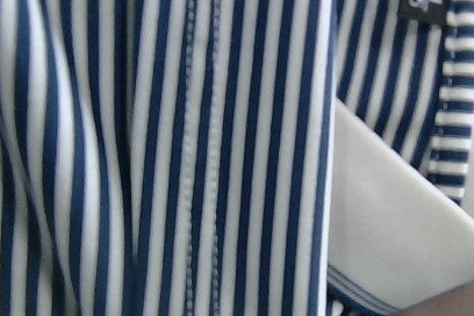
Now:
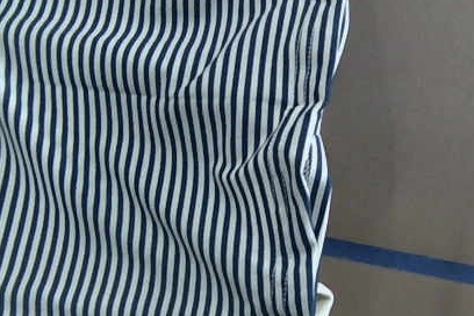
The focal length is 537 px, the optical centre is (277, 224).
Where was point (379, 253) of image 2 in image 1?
out of view
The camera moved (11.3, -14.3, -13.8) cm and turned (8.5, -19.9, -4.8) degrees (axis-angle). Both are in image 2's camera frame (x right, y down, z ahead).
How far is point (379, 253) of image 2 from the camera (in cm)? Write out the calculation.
Match in image 1: out of view, so can't triangulate
Depth by eye: about 27.8 cm
